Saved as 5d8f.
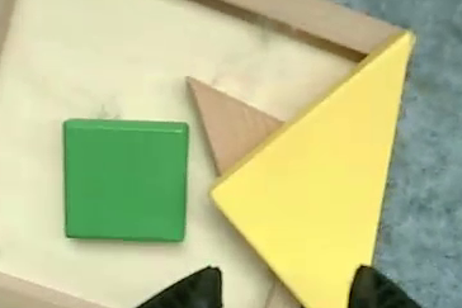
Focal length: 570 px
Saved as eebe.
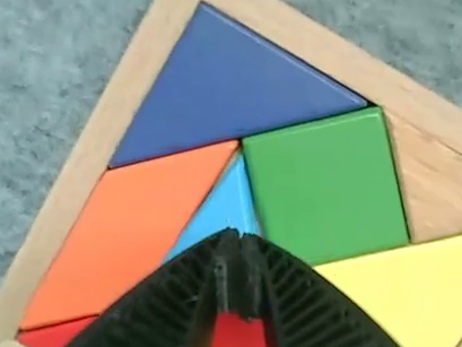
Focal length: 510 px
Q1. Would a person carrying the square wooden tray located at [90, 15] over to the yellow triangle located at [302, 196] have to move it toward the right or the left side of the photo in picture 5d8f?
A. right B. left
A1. A

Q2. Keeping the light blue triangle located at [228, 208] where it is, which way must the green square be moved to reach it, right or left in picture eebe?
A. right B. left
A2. B

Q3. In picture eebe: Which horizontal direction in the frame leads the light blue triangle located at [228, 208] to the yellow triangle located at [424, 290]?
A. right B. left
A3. A

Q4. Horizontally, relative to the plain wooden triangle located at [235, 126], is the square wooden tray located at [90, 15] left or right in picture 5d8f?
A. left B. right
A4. A

